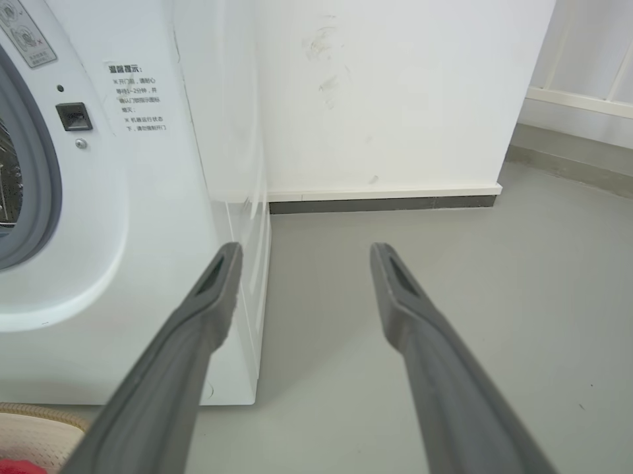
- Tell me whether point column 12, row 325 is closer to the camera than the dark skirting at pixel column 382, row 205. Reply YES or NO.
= YES
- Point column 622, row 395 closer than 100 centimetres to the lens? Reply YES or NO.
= YES
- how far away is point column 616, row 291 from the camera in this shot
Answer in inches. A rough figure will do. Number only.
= 29
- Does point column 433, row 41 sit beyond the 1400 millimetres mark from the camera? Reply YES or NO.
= NO
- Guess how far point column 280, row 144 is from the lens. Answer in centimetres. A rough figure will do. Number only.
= 91
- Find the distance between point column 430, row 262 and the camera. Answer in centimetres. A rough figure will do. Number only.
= 84
